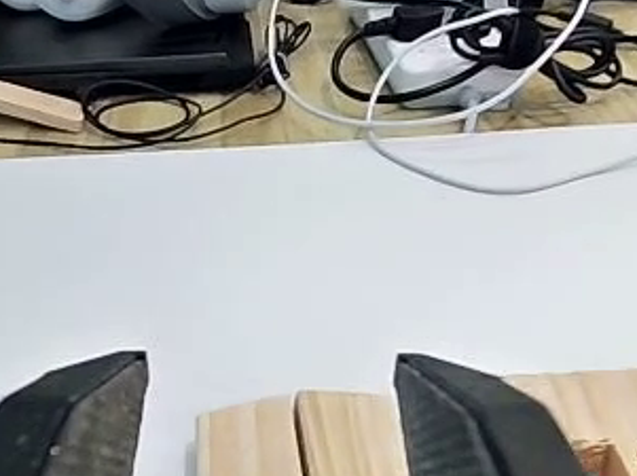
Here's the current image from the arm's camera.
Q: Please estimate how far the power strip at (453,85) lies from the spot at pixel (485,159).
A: 7.6 cm
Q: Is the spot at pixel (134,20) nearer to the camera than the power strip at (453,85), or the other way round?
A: the power strip at (453,85)
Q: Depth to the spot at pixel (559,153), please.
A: 43.5 cm
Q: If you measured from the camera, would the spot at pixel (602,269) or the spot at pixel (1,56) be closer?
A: the spot at pixel (602,269)
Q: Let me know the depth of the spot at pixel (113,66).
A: 50.2 cm
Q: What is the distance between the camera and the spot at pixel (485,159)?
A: 42.7 cm
